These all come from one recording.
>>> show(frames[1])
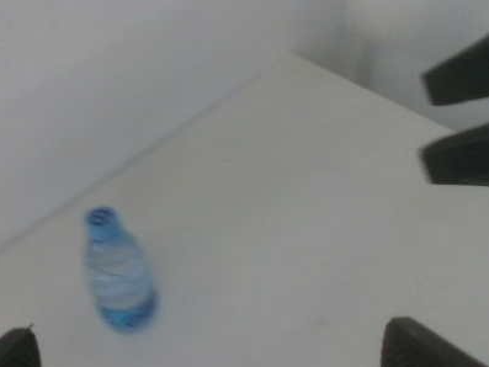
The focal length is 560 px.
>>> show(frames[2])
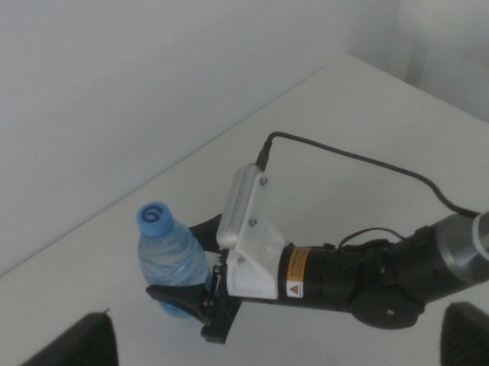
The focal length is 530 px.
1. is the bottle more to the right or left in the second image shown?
left
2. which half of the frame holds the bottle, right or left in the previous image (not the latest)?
left
